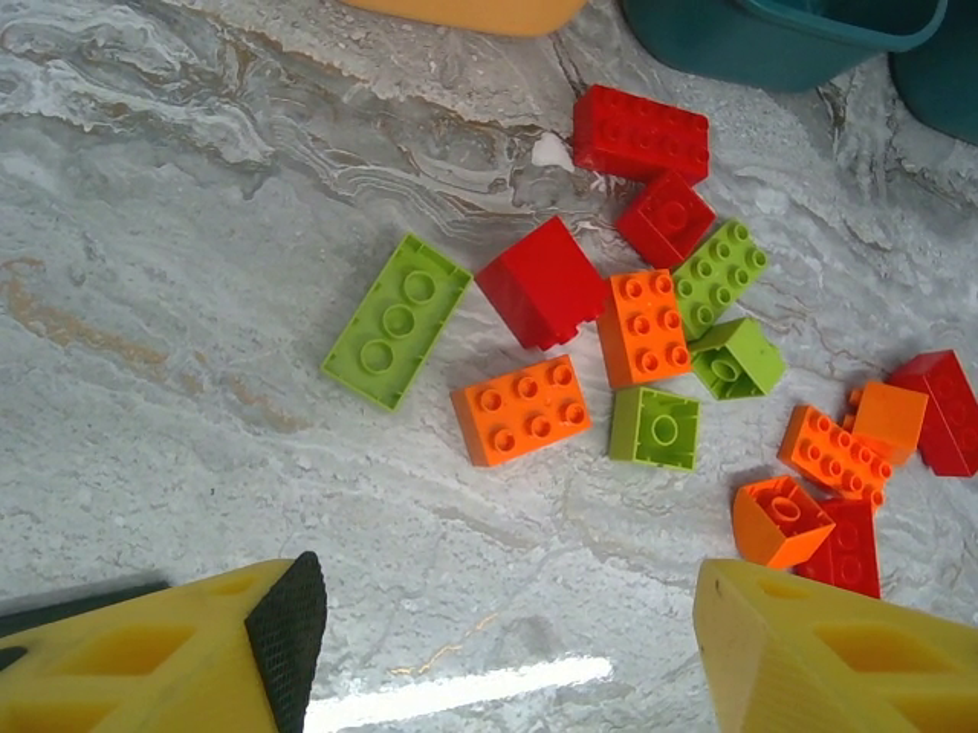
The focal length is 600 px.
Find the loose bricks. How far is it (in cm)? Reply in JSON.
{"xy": [520, 411], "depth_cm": 23.4}
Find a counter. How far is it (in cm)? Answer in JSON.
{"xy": [184, 428], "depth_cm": 20.7}
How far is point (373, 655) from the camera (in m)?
0.22
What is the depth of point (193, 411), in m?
0.21
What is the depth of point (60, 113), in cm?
20.5
